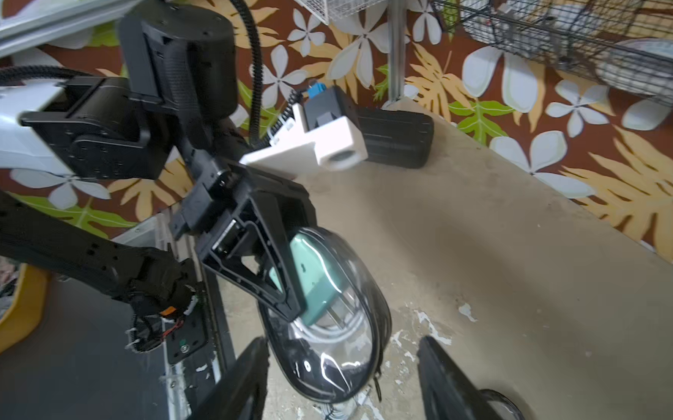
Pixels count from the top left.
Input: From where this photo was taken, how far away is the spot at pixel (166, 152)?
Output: 23.3 cm
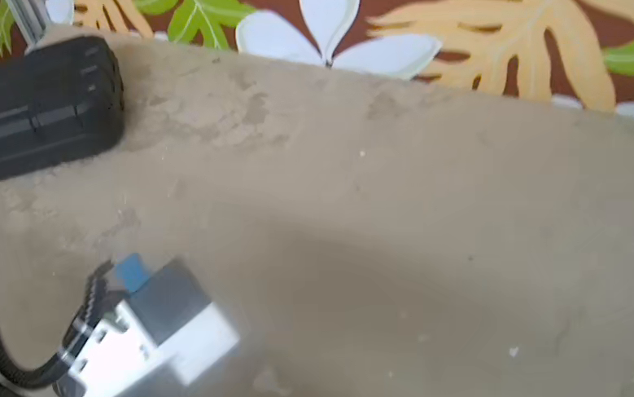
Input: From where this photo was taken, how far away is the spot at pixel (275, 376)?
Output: 42.1 cm
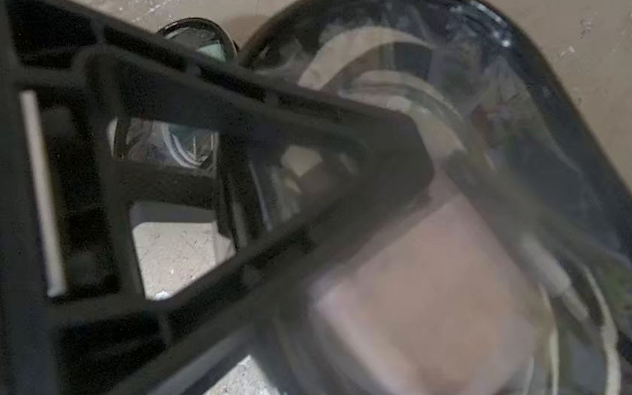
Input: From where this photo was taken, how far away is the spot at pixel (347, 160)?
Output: 10.6 cm
